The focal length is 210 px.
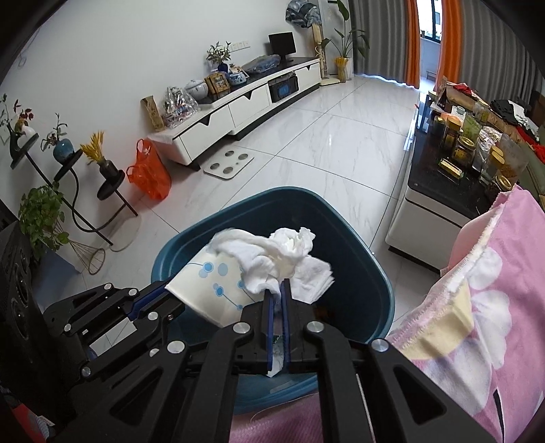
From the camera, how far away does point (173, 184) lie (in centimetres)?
131.2

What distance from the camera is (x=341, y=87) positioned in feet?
6.305

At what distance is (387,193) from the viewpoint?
99.0 centimetres

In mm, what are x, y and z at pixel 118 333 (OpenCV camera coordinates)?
(-810, 502, 776)

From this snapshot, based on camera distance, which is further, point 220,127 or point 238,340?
point 220,127

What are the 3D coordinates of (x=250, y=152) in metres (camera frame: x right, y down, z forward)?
(-0.169, -0.592, 1.367)

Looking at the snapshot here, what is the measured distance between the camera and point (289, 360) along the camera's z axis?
6.6 centimetres

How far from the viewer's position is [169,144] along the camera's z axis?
109.5 cm

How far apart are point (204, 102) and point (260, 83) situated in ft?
1.617

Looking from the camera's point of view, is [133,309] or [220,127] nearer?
[133,309]

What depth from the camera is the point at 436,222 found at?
20.90 inches

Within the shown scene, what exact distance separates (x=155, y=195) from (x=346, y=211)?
1.157 meters

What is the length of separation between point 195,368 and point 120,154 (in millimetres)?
1480

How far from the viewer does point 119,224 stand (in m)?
1.193

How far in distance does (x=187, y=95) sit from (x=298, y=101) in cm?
116.0

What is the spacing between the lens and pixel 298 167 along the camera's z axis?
120.5 cm

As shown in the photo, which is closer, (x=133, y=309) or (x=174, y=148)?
(x=133, y=309)

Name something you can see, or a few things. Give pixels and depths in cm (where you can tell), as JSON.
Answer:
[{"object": "pink flowered blanket", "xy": [477, 307]}, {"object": "cup", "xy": [208, 286]}, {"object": "bin", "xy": [358, 290]}, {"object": "tissue", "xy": [283, 252], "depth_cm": 12.4}]
